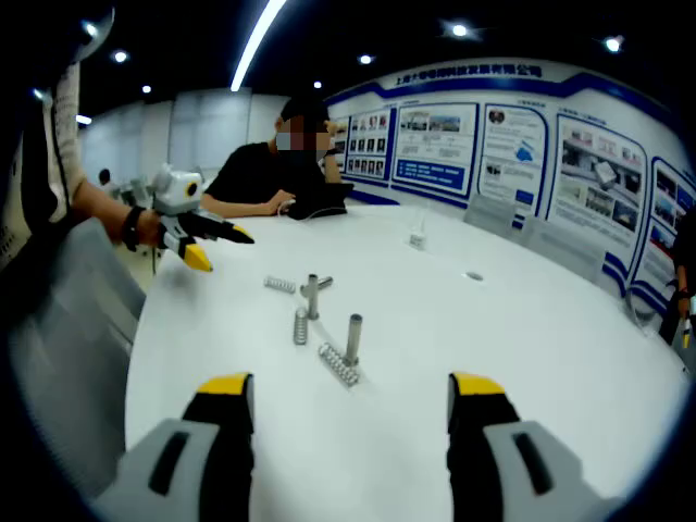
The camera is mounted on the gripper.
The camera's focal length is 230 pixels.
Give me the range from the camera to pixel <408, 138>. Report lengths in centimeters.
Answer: Approximately 243.2 cm.
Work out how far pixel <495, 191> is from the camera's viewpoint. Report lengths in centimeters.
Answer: Approximately 173.3 cm.
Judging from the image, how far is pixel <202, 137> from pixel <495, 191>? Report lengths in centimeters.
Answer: Approximately 456.1 cm.
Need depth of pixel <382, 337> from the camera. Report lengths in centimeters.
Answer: Approximately 25.7 cm.
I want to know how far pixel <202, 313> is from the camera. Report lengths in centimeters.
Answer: Approximately 25.0 cm.
